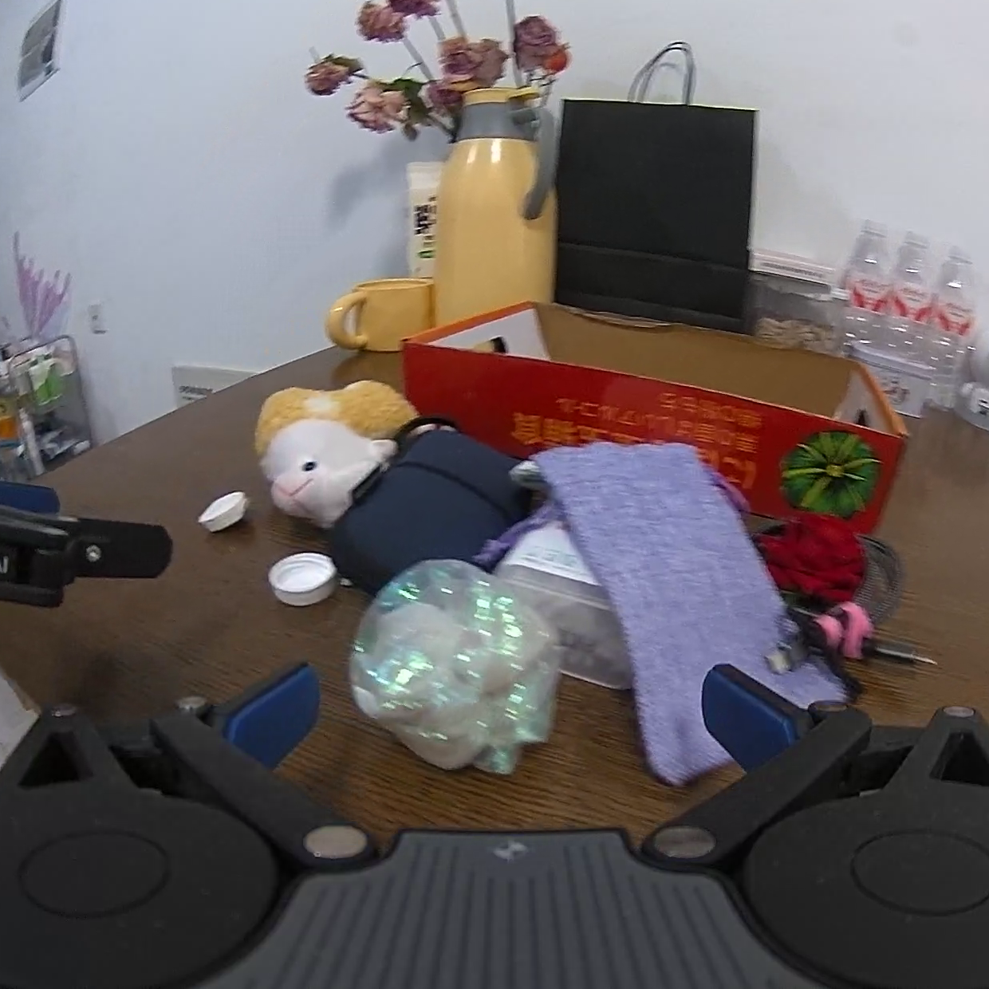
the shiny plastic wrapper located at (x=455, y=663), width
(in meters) 0.065
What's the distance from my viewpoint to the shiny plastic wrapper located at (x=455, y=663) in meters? 0.157
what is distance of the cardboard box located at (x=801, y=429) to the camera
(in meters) 0.305
